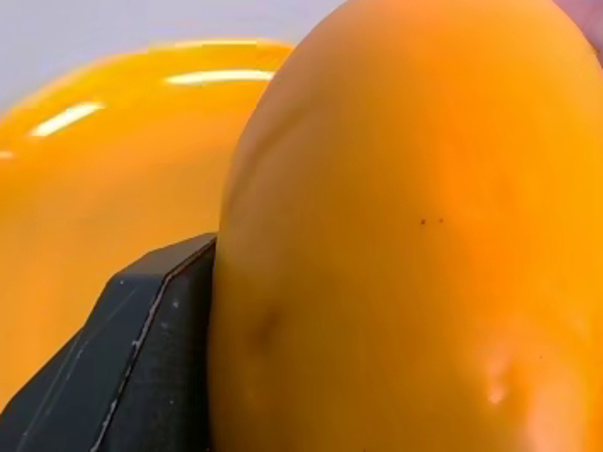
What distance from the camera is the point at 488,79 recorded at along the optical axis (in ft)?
0.25

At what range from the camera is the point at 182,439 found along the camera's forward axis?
0.08m

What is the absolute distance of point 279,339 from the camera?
73 mm

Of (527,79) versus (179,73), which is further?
(179,73)

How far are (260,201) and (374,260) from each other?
1.8 cm

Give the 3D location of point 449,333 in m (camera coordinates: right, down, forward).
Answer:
(0.015, 0.011, 0.066)

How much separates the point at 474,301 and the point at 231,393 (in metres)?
0.03

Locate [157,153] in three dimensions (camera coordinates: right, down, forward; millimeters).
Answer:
(-54, -28, 260)

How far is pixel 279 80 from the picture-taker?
9.4cm

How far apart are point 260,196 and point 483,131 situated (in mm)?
28

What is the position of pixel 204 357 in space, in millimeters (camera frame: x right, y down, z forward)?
(-12, 16, 86)

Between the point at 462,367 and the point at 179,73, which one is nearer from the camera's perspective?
the point at 462,367

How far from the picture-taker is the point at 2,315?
0.22 meters

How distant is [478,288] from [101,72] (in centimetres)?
22.5

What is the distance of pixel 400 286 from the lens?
0.07 meters

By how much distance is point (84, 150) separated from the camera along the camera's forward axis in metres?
0.26

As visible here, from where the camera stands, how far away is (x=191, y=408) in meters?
0.08

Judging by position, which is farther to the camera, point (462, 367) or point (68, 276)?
point (68, 276)

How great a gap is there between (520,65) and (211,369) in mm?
53

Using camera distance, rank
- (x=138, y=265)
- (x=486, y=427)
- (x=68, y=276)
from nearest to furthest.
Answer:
(x=486, y=427)
(x=138, y=265)
(x=68, y=276)

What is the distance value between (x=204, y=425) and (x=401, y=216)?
37 mm

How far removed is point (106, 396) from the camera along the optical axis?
0.210 ft

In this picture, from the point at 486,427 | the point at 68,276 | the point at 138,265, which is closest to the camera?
the point at 486,427
